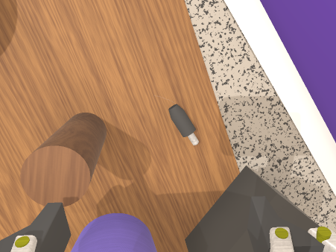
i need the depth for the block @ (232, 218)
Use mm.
Approximately 213 millimeters.
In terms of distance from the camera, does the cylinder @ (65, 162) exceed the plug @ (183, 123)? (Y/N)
N
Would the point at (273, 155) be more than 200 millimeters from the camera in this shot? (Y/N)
Y
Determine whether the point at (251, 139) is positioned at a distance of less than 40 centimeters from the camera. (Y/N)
Y
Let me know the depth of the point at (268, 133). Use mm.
Close to 240 millimeters.
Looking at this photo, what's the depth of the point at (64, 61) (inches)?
About 8.2 inches from the camera.
